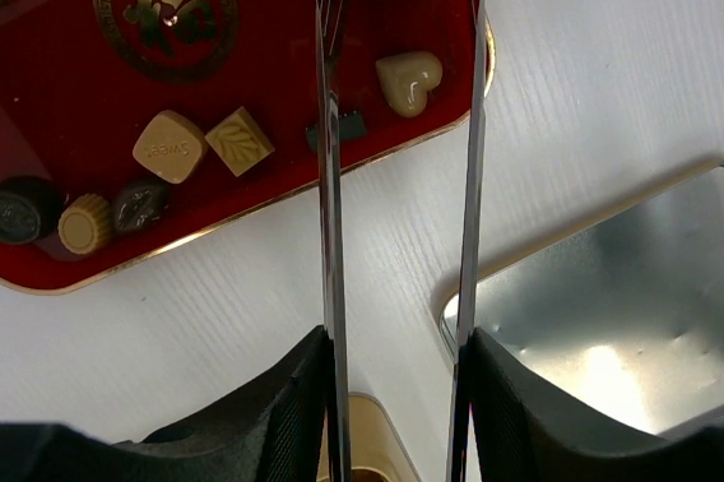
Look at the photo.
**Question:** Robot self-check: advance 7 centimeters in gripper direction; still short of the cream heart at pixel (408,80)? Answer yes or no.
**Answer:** Yes

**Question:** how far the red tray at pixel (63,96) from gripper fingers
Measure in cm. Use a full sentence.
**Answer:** The red tray at pixel (63,96) lies roughly 18.1 centimeters from the fingertips.

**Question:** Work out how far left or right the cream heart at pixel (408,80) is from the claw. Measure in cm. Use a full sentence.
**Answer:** The left-right offset of the cream heart at pixel (408,80) with respect to the end effector is 0.4 centimeters right.

